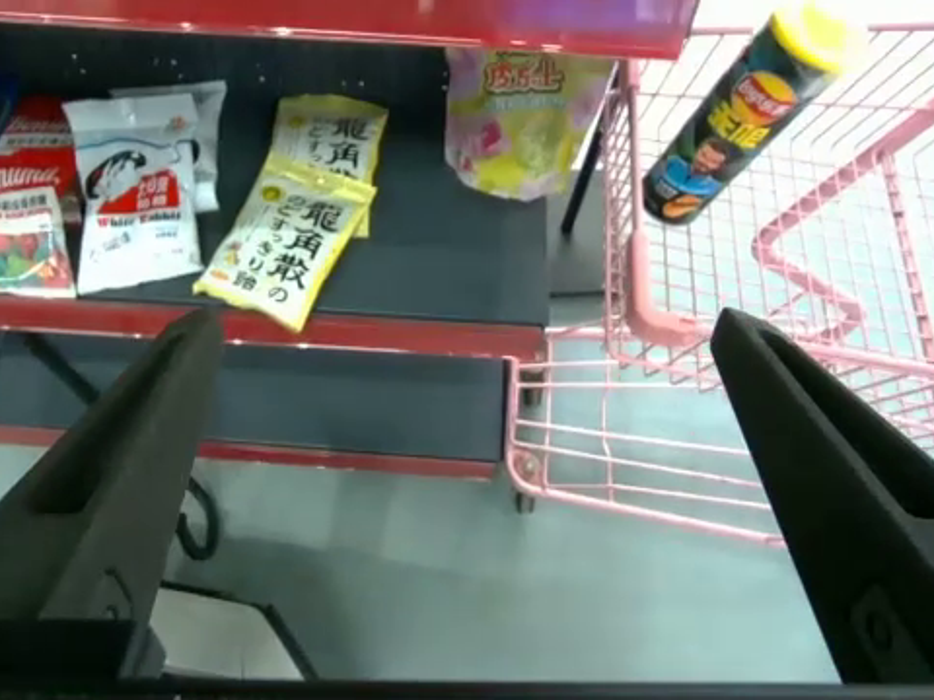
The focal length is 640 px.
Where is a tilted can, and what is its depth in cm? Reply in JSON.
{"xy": [730, 117], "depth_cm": 49.9}
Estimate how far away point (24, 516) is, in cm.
7.5
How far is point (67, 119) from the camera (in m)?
0.766
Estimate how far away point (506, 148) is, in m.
0.687
